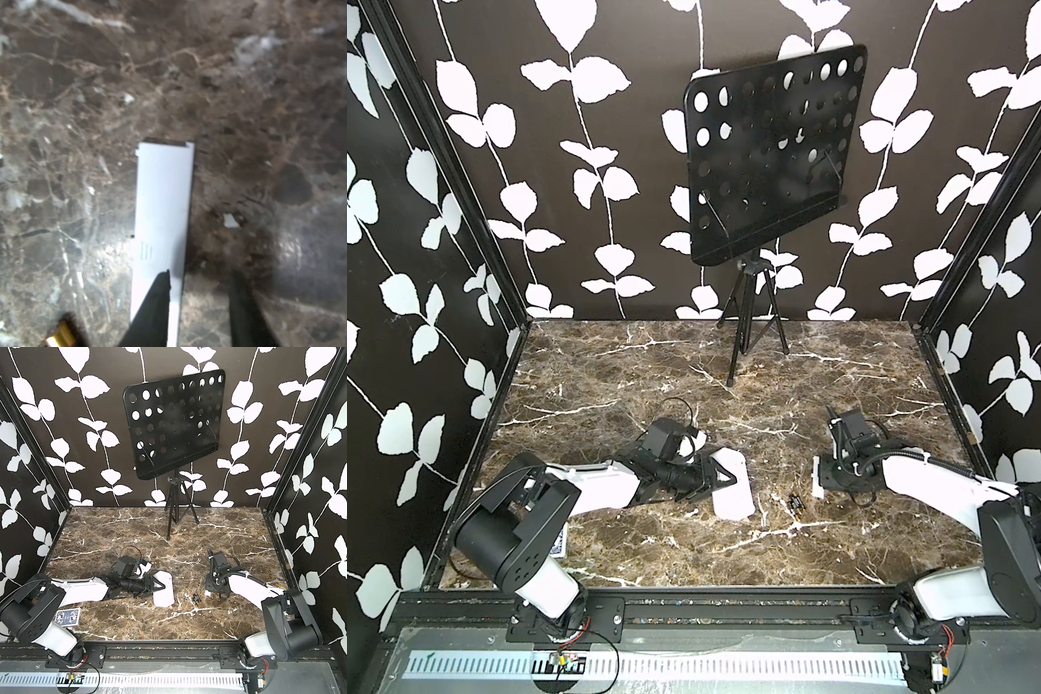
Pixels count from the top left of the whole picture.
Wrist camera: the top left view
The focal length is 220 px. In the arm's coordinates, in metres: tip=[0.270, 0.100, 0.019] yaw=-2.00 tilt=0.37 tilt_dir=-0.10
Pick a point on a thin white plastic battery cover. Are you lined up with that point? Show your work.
Thin white plastic battery cover: at (161, 199)
Spot straight below the gripper: (199, 268)
Offset right in the image ≈ -0.018 m
Offset up in the image ≈ 0.031 m
Image right, in the arm's axes = (cos(yaw), sin(yaw)) = (cos(-2.00), sin(-2.00)) = (-0.416, -0.909)
Image up, in the arm's axes = (-sin(yaw), cos(yaw)) = (0.909, -0.416)
Move = offset right · image right + offset up · image up = -0.018 · (-0.416, -0.909) + 0.031 · (0.909, -0.416) = (0.036, 0.003) m
New position = tip + move = (0.270, 0.100) + (0.036, 0.003) = (0.306, 0.103) m
Distance to move = √(0.036² + 0.003²) = 0.036 m
Lined up (within 0.02 m)? 0.036 ≥ 0.02, so no
